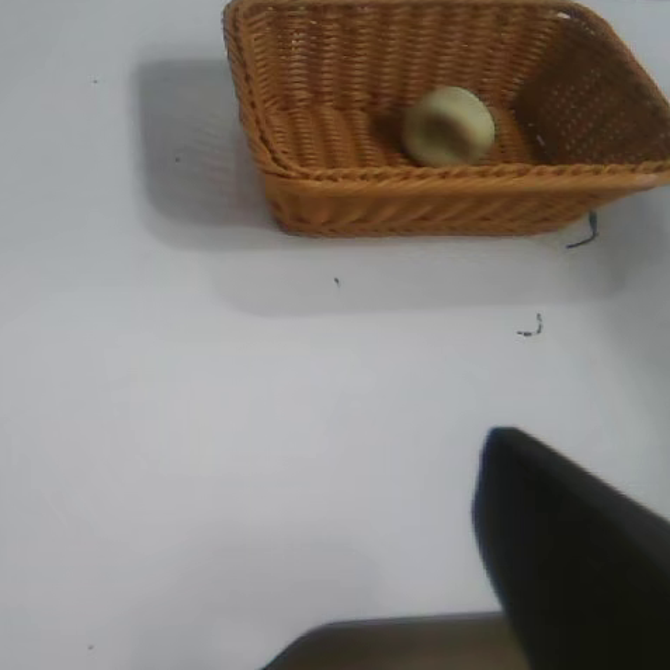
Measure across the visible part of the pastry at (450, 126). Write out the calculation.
Real size ~ 5.8 cm
Edge pixels: (402, 126), (495, 126)
Size in pixels = 495 - 402 = 93 px
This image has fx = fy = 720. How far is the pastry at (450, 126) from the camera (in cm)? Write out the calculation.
Depth = focal length * real size / size in pixels = 720 * 5.8 / 93 = 44.9 cm
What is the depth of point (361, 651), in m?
0.310
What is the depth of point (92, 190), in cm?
44.7
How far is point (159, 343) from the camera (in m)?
0.386
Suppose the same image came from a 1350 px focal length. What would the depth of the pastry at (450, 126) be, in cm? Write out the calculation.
Depth = focal length * real size / size in pixels = 1350 * 5.8 / 93 = 84.2 cm
